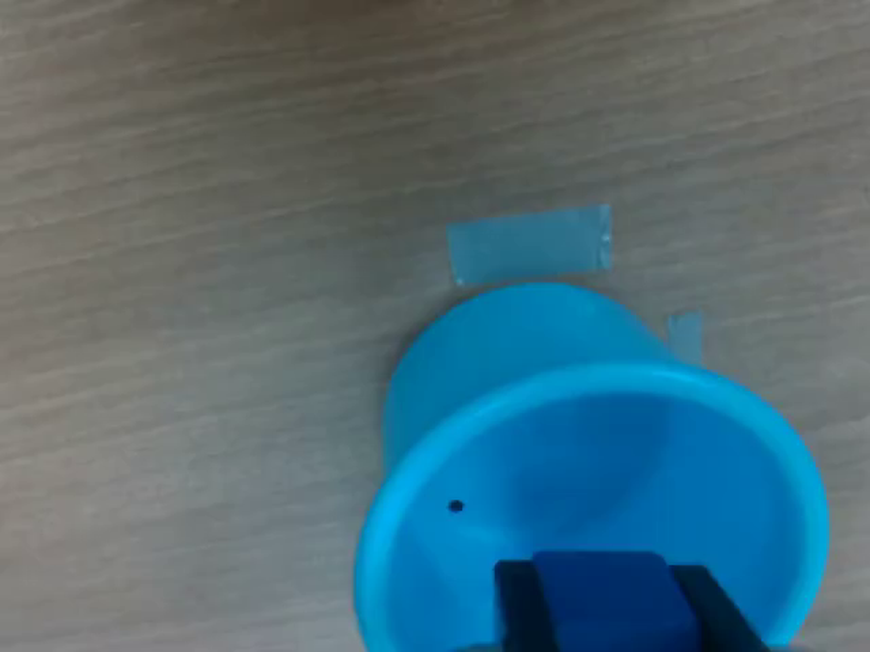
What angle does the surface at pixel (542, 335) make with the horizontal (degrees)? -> 82 degrees
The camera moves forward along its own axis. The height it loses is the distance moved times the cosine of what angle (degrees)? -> 23 degrees
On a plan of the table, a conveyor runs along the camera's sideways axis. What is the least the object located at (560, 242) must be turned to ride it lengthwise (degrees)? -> 5 degrees
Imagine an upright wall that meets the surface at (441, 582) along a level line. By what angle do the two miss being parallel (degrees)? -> 2 degrees
